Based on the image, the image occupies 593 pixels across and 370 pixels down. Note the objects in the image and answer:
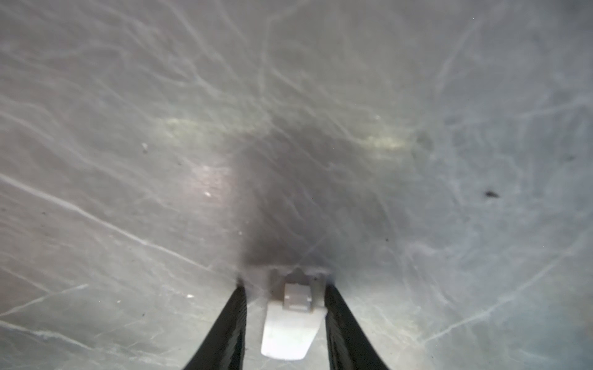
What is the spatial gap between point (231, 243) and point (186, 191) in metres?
0.026

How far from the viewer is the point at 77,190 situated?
0.071 meters

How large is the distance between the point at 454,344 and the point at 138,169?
0.174 metres

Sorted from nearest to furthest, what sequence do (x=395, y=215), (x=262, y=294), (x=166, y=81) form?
(x=166, y=81), (x=395, y=215), (x=262, y=294)

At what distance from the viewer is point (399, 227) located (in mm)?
77

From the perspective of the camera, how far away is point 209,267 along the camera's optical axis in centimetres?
8.8

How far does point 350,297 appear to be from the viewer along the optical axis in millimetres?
97

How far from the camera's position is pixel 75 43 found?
51 millimetres

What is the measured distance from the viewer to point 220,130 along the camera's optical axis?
61mm

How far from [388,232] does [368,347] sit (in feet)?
0.116

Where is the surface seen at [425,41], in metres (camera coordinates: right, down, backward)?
(0.033, -0.031, -0.050)

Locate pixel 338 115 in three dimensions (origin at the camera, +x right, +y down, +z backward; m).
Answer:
(0.014, -0.017, -0.058)

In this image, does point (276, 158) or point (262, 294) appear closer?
point (276, 158)

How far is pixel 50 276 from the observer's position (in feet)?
0.303

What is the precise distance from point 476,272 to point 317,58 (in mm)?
105

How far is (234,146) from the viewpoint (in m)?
0.063

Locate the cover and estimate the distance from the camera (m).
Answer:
(290,323), 0.097 m

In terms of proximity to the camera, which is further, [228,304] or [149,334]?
[149,334]
